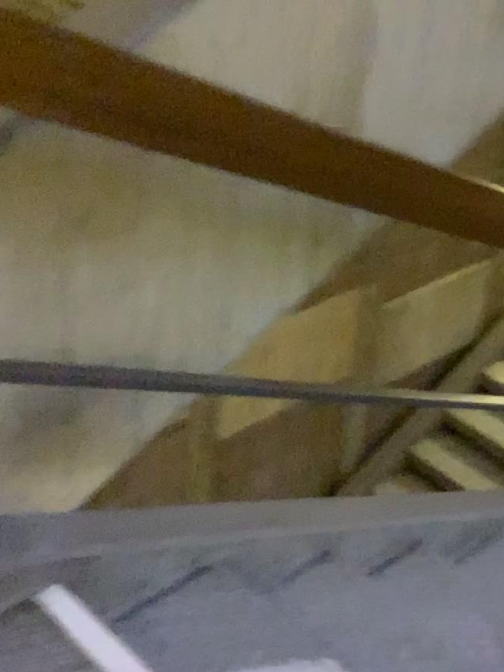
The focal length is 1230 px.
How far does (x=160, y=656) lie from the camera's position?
6.65 ft

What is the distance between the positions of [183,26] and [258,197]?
0.42 metres

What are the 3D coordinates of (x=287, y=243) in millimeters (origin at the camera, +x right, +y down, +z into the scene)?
(69, -179, 2381)

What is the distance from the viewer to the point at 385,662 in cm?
221

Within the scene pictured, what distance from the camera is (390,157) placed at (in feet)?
7.17

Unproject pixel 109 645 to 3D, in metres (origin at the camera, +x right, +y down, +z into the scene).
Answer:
(-0.21, 0.46, 1.86)

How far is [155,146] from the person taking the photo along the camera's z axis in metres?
1.77

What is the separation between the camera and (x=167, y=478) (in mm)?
2429

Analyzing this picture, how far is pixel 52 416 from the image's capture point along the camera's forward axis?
2170mm

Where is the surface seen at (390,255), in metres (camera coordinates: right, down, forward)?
(0.30, -0.18, 2.67)

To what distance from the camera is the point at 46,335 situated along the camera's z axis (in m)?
2.03

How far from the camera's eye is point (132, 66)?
1671 millimetres

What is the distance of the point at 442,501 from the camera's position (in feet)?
9.90
